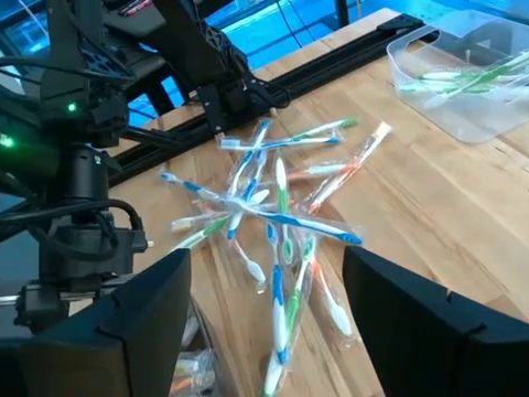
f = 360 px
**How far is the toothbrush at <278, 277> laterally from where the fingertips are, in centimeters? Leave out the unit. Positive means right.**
3.4

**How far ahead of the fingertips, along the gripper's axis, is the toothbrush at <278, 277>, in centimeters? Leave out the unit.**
25.9

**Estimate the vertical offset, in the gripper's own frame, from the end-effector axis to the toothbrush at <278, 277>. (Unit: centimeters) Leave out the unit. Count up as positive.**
-17.6

